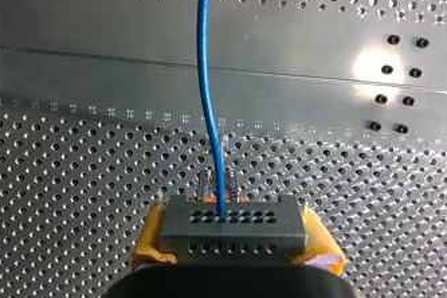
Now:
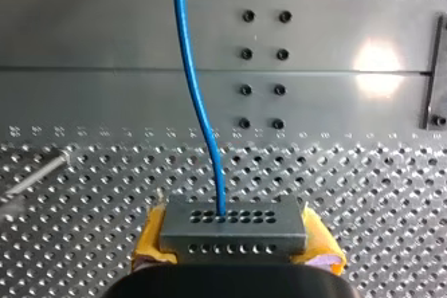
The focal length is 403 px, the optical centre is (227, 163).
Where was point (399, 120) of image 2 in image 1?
out of view
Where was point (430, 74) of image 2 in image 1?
out of view
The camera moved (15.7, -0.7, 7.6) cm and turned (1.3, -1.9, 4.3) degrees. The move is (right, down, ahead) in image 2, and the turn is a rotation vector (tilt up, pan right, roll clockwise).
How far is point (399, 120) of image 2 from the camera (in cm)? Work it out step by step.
In image 1: out of view, so can't triangulate
Depth by eye ≈ 36.2 cm
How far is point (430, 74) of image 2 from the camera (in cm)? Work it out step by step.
In image 1: out of view, so can't triangulate
Depth by eye ≈ 35.1 cm
